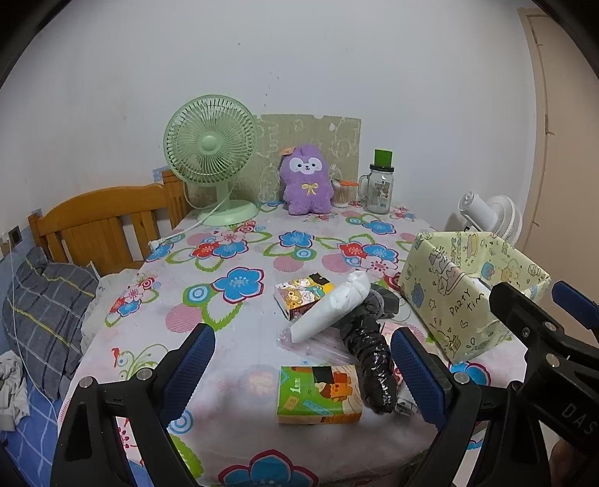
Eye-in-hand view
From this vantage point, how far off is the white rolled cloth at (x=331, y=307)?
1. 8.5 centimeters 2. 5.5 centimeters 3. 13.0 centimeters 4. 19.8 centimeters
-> 4
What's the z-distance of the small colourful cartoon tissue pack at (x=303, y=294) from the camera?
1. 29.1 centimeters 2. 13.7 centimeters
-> 1
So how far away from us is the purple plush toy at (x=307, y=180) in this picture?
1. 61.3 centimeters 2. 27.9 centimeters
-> 1
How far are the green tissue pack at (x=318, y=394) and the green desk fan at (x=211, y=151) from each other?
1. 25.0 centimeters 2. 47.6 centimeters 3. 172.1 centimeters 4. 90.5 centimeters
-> 2
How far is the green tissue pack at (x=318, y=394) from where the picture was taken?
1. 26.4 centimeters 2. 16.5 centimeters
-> 2
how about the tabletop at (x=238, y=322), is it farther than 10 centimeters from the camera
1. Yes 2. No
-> 1
